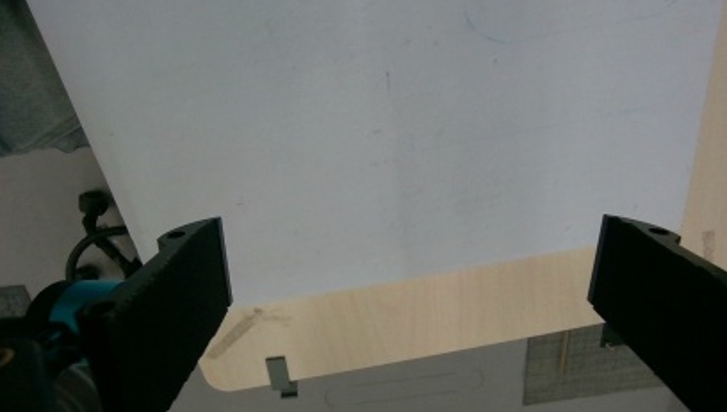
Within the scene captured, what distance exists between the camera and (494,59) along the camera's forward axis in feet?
0.996

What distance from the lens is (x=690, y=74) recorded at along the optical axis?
1.052 ft

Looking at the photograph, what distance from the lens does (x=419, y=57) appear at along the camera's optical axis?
29.9cm

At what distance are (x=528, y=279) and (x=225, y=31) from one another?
0.355 meters

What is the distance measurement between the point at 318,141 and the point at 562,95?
20.6cm

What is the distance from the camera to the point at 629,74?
0.316 meters

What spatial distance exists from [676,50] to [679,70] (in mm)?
17

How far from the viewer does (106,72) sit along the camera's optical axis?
0.287 meters

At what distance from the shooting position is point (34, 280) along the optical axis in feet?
3.480

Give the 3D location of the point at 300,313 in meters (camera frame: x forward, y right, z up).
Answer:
(0.393, -0.064, -0.108)

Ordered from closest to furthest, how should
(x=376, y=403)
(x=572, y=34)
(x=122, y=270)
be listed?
(x=572, y=34) < (x=122, y=270) < (x=376, y=403)

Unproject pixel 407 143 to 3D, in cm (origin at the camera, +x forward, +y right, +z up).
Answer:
(32.4, 3.6, 5.2)

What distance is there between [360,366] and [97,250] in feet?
2.890

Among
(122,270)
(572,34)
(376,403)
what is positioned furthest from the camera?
(376,403)

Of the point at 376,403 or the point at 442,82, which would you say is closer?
the point at 442,82

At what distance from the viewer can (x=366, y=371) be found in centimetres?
133.5

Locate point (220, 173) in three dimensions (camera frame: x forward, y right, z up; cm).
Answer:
(32.1, -11.9, 2.7)

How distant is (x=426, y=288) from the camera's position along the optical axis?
390 mm

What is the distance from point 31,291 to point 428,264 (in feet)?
4.007

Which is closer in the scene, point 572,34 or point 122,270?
point 572,34

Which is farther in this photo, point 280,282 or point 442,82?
point 280,282

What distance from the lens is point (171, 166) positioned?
0.316m

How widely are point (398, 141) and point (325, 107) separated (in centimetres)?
6.6
